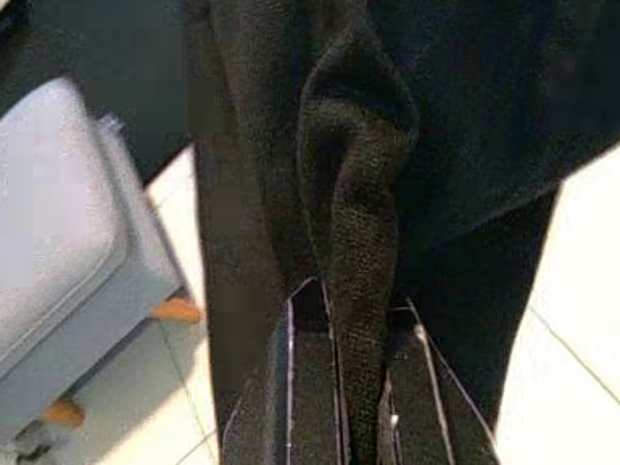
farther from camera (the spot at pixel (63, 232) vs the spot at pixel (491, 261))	spot at pixel (63, 232)
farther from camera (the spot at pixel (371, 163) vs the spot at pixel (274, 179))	spot at pixel (274, 179)
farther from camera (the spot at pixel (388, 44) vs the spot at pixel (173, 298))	spot at pixel (173, 298)
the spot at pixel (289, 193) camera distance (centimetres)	11.3
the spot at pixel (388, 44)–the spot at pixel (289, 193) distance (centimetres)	3.1
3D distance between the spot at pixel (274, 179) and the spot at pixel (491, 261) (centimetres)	4.0
